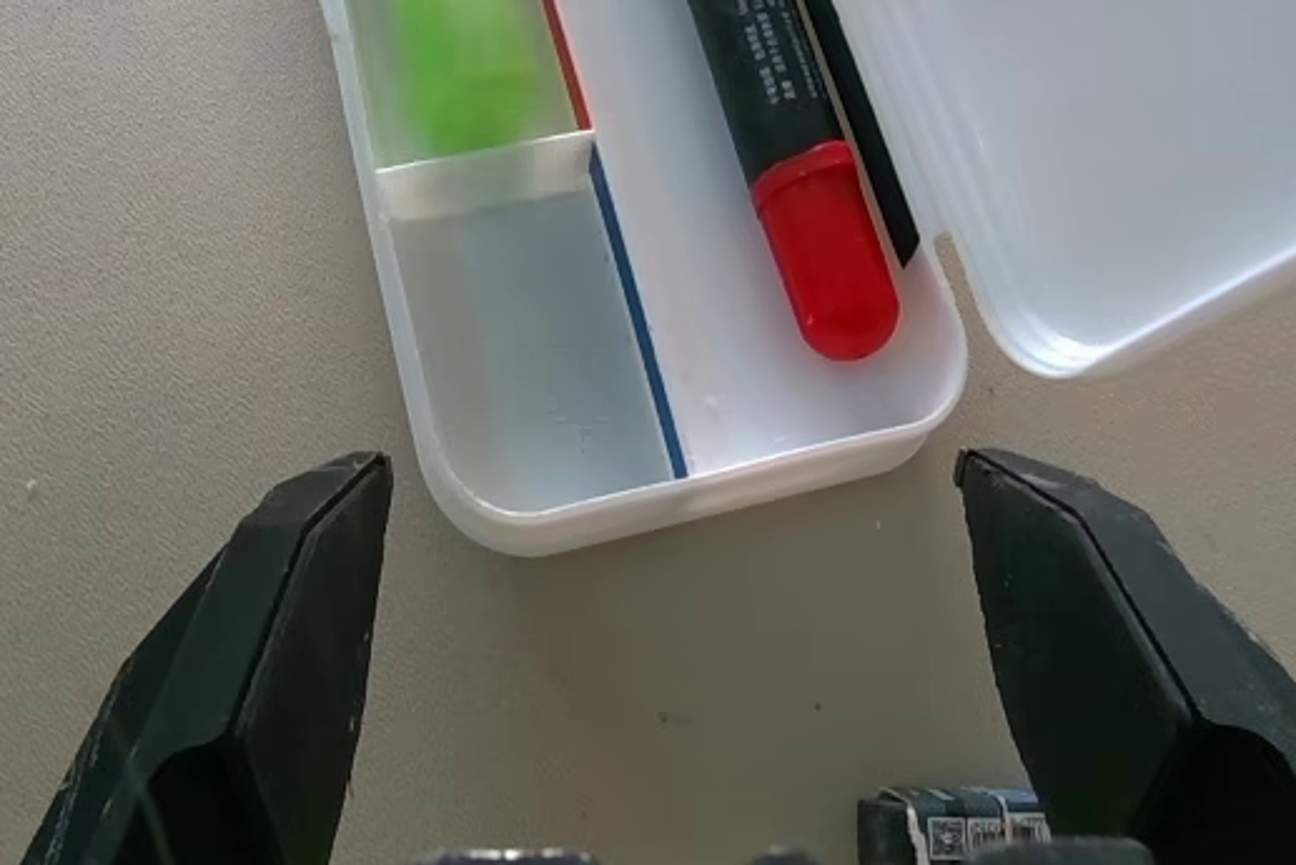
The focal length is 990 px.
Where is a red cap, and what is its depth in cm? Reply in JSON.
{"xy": [810, 206], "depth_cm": 16.1}
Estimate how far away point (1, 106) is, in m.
0.18
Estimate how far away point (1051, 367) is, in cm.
14.2
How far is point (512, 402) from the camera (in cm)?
16.2
